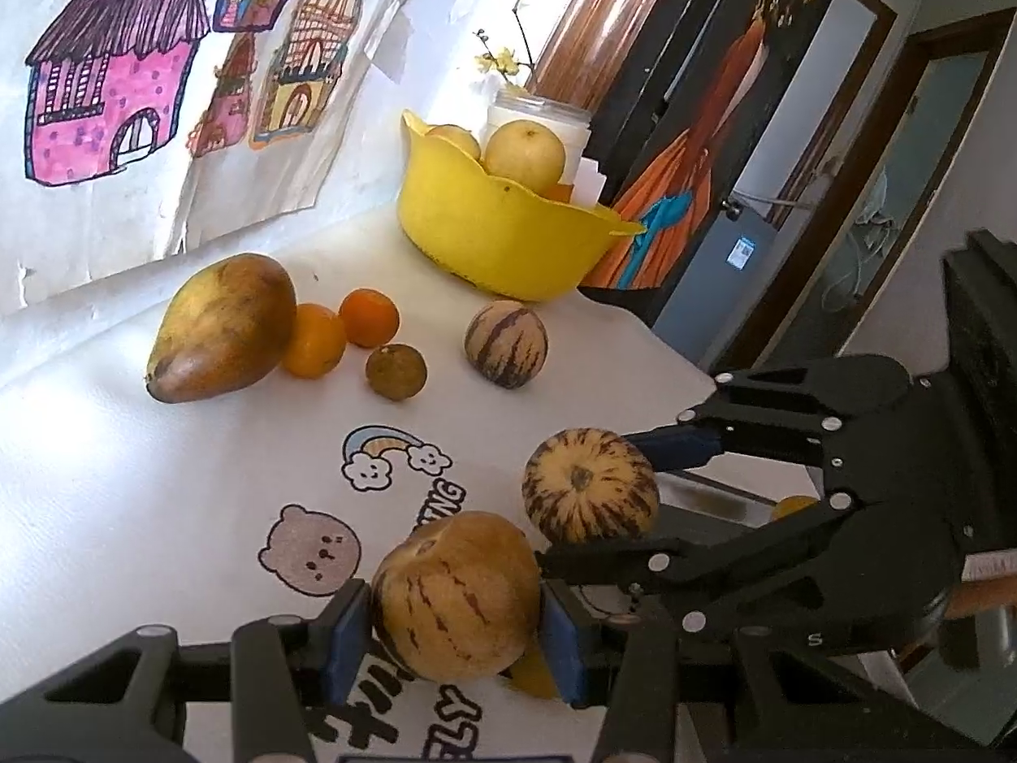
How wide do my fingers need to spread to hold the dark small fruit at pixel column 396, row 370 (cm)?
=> Approximately 2.9 centimetres.
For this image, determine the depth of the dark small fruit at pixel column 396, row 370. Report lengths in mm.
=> Approximately 277 millimetres.
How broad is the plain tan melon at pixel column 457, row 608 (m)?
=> Approximately 0.040 metres.
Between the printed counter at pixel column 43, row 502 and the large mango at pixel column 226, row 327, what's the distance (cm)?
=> Approximately 9.2 centimetres.
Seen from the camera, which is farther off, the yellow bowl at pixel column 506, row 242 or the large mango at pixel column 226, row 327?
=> The yellow bowl.
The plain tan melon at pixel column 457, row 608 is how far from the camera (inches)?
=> Approximately 5.3 inches.
